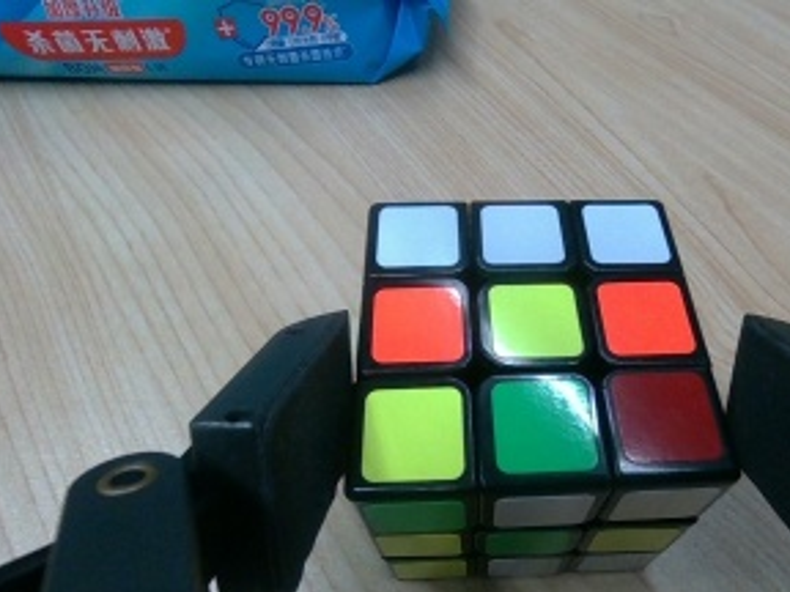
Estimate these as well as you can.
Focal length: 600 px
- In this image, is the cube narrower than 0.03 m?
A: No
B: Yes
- A
